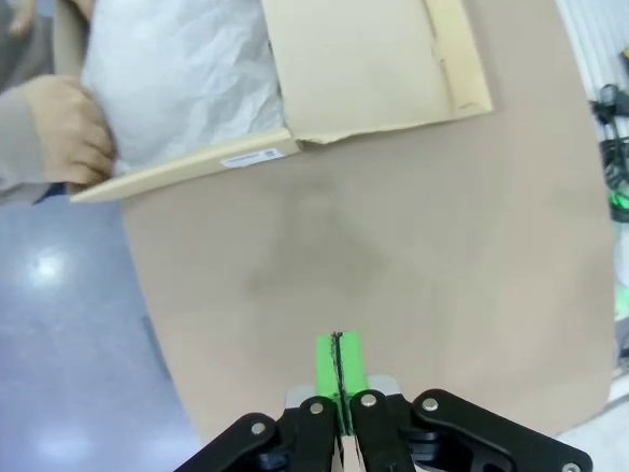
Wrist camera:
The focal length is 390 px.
Query: How far is the surface at (62, 96) from me, looking through this camera? No need to be exact. Spell it out.
Result: two hundred ninety millimetres
Query: Am I right that the surface at (14, 185) is closer to the camera than the surface at (515, 315), or not?
Result: yep
Query: Compare the surface at (168, 137) with the surface at (23, 240): which one is closer to the camera?
Result: the surface at (168, 137)
Query: distance the surface at (515, 315) and the surface at (23, 240)
No need to be exact. Spell it out.
Result: one thousand seven hundred twenty-eight millimetres
Query: From the camera's point of view, which is nearer: the surface at (119, 17) or the surface at (438, 73)?
Result: the surface at (119, 17)
Query: In three-dimensional space, how far apart are the surface at (168, 137) and the surface at (438, 73)? No need to be exact. Spell it out.
Result: two hundred ninety-five millimetres
